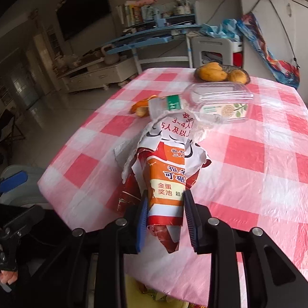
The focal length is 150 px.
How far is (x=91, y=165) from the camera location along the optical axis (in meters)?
0.21

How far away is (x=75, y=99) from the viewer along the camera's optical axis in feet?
6.03

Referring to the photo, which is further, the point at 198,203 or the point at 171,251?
the point at 198,203

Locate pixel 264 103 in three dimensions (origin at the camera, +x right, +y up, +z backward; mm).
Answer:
(219, 105, -220)

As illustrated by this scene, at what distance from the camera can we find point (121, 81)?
140.1cm

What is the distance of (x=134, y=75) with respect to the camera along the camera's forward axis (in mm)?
1492

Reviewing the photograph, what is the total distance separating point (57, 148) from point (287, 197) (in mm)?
1443

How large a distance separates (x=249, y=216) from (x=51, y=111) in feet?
8.88

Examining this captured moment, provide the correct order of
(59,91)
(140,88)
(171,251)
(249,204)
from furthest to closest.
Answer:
(59,91)
(140,88)
(249,204)
(171,251)

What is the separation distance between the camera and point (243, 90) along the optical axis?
16.9 centimetres

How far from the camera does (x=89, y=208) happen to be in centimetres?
16.5

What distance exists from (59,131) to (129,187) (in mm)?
1575

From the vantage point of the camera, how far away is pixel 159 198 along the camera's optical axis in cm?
9.9

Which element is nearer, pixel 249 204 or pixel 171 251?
pixel 171 251

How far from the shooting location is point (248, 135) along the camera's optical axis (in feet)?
0.60

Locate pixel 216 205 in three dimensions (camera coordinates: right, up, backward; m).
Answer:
(0.063, -0.053, -0.133)

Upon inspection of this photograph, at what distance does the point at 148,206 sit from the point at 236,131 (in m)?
0.17
